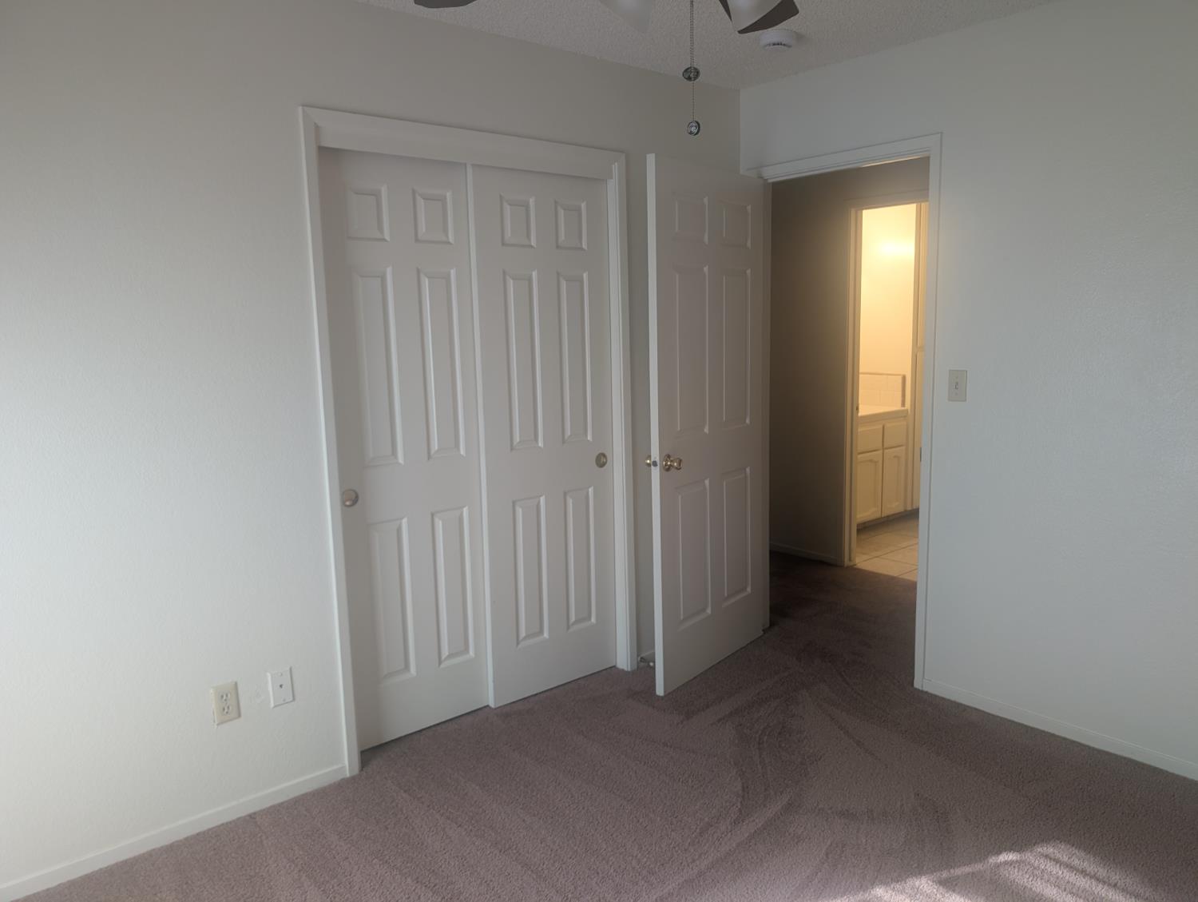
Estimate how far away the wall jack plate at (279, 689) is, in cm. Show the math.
Endpoints: (279, 670), (282, 705)
Actual size ≈ 11.0 cm
Size in pixels = sqrt((282 - 279)^2 + (705 - 670)^2) = 35 px
Focal length ≈ 830 px
Depth = focal length * actual size / size in pixels = 830 * 11.0 / 35 = 260.9 cm
